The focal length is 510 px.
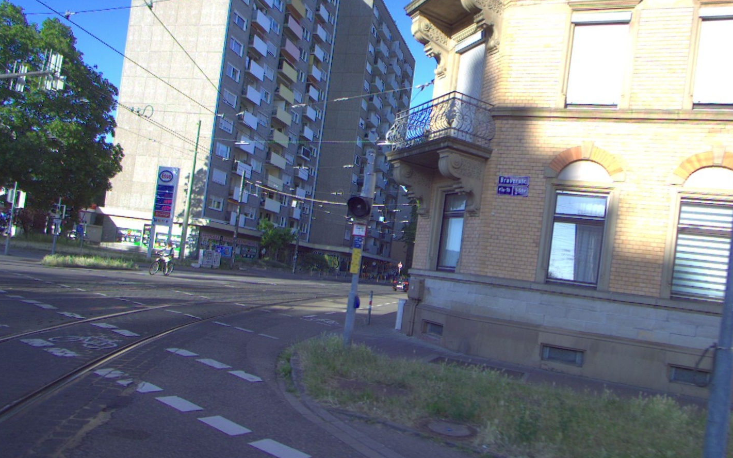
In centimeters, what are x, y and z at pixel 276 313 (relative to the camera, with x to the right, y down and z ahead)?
(-273, 249, 1565)

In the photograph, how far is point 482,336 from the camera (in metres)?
10.4

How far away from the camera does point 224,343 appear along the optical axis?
29.4 ft

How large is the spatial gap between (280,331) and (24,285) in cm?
785

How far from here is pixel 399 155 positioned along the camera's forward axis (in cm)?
1221

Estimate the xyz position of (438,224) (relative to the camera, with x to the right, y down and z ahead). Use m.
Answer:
(1.80, -0.11, 12.54)

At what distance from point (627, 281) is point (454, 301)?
3.62 meters

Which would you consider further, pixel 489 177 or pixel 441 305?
pixel 441 305

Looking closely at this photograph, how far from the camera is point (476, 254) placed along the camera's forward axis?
428 inches

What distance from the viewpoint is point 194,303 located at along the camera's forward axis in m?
15.3

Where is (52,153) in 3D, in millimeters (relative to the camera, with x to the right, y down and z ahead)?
(-23891, -5420, 41196)

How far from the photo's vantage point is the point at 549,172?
10379 mm

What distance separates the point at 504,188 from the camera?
10724 mm

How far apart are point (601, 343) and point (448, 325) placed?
10.6 feet

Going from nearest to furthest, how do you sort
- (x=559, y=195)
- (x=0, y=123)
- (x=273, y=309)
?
1. (x=559, y=195)
2. (x=273, y=309)
3. (x=0, y=123)

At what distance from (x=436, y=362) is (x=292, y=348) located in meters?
2.68

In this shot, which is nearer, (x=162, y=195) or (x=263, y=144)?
(x=162, y=195)

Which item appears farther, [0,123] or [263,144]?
[263,144]

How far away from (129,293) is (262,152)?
50160 millimetres

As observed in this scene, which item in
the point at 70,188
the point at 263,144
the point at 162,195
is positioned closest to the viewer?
the point at 70,188

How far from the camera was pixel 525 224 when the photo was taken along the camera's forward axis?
10.5 metres

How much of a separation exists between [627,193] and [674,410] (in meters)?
4.28

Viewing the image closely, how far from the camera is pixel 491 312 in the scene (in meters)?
10.5
